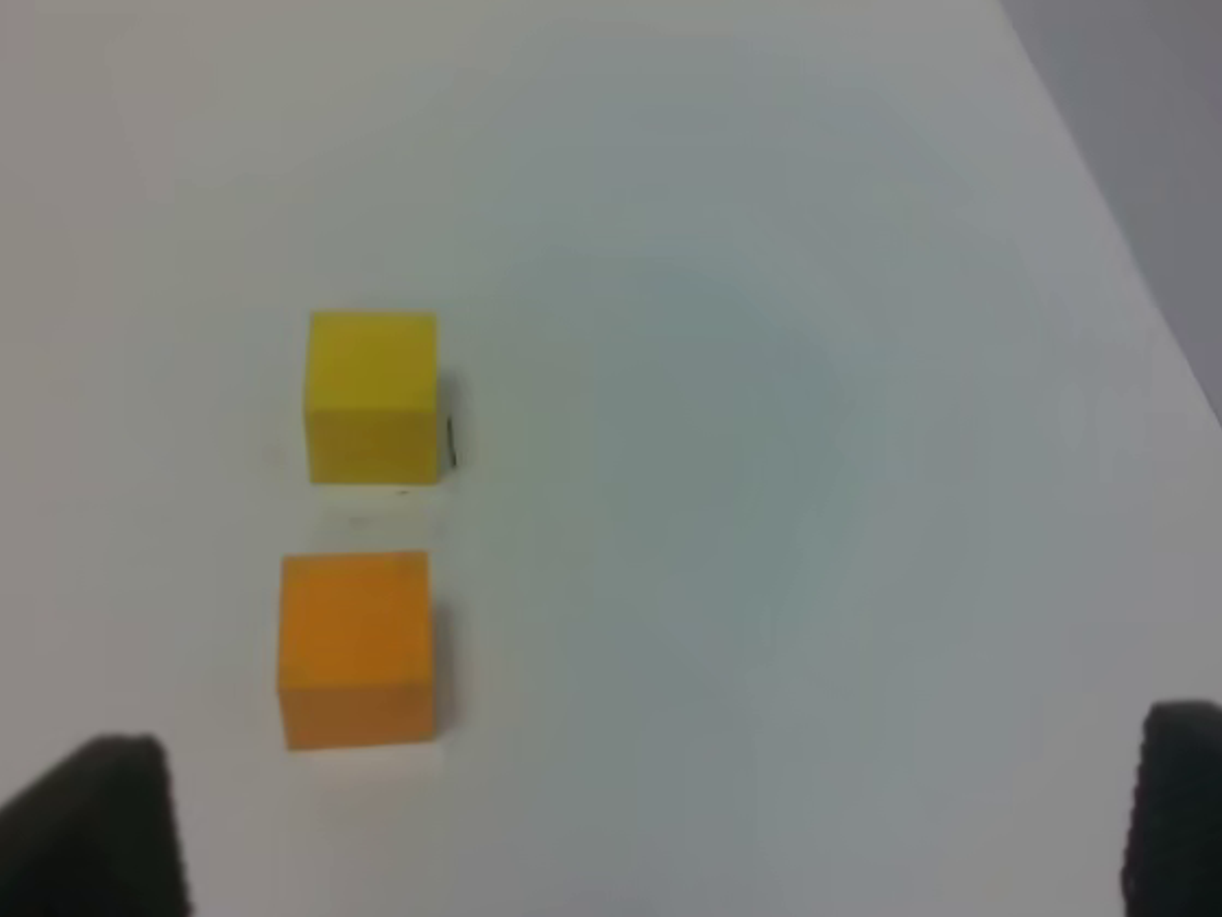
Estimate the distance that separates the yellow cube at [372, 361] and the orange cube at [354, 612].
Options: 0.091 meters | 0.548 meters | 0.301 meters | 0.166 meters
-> 0.091 meters
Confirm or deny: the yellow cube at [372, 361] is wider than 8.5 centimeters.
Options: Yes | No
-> No
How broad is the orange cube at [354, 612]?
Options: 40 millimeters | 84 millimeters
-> 40 millimeters
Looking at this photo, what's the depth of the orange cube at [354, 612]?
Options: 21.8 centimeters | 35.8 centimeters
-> 35.8 centimeters
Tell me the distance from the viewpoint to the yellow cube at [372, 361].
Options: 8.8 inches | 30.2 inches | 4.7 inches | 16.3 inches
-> 16.3 inches
